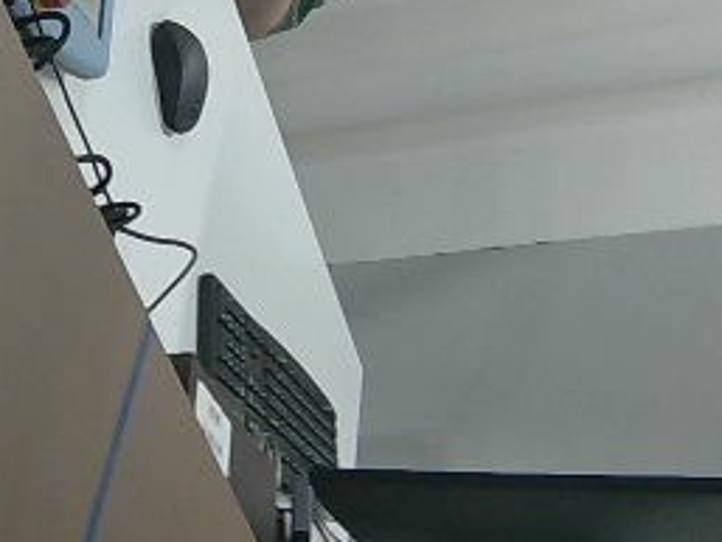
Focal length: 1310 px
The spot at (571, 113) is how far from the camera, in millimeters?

2677 mm.

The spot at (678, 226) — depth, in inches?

94.6 in.

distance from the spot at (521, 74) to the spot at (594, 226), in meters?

0.401 m.

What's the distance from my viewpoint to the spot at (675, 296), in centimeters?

251.1 cm.

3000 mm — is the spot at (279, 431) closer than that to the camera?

Yes.

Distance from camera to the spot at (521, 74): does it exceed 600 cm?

No.

